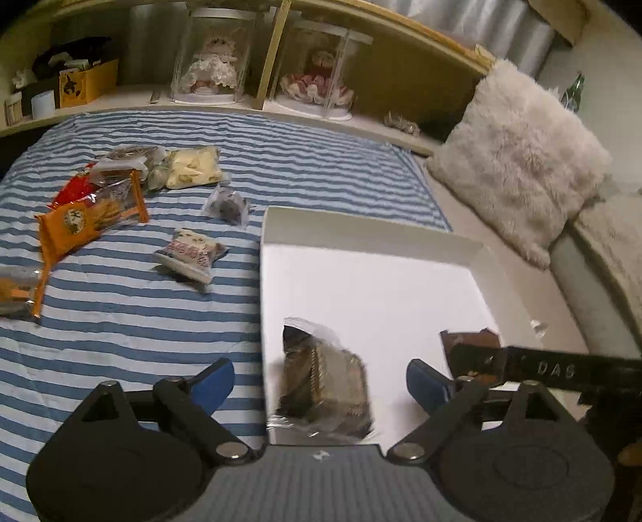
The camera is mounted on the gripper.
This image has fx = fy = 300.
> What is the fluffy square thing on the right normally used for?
It is a pillow, used for resting against or for decoration.
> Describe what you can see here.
A dark gripper reaches over a blue-and-white striped sheet with small wrapped packets and a shallow white box on it, with a fluffy pillow to the right and dolls in clear cases on a shelf behind.
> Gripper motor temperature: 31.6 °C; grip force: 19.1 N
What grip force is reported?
The reported grip force is 19.1 N.
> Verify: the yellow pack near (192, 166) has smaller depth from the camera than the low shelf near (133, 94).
Yes
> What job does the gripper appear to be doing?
It seems to be moving small wrapped packets between the sheet and the white box.
